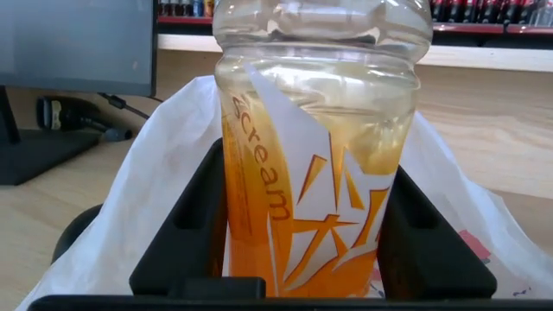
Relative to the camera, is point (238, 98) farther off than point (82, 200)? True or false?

false

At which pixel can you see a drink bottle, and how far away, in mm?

(320, 130), 73 millimetres

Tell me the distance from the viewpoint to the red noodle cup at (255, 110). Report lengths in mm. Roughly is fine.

not found

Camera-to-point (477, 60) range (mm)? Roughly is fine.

279 millimetres

